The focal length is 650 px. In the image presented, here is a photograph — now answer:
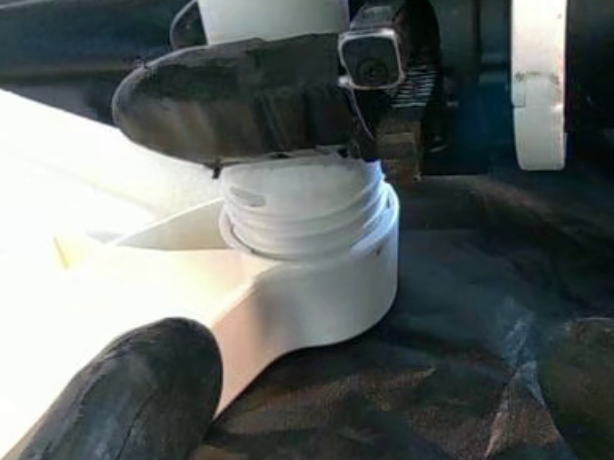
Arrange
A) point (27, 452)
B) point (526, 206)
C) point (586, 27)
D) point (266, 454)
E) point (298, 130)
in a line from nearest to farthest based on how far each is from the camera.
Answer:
1. point (27, 452)
2. point (586, 27)
3. point (298, 130)
4. point (266, 454)
5. point (526, 206)

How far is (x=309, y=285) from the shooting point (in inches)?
7.37

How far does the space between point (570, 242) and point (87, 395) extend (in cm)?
18.8

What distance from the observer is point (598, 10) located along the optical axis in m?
0.117

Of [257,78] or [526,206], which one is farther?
[526,206]

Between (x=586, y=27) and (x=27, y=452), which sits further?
(x=586, y=27)

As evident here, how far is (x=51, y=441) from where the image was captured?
64 millimetres

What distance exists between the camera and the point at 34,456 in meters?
0.062

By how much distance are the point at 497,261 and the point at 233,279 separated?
0.300ft

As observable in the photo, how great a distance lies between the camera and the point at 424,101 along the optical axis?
0.130m

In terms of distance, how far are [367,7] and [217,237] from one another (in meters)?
0.099

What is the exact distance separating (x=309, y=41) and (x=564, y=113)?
2.09 inches

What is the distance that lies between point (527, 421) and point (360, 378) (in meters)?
0.049

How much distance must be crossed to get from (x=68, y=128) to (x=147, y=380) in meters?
0.240

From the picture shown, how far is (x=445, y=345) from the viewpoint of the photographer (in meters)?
0.192

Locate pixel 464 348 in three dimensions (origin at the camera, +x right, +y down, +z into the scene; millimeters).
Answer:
(47, 36, 190)

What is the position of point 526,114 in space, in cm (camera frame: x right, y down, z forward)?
(4.2, -2.2, 12.5)

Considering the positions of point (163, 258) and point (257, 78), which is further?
point (163, 258)

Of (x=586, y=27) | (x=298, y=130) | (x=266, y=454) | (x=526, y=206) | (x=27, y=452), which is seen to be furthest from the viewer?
(x=526, y=206)

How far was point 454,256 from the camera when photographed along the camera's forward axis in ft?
0.733

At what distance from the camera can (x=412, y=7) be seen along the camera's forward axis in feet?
0.430

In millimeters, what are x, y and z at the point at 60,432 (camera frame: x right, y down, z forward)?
(-25, 21, 65)

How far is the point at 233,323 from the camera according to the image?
7.00 inches
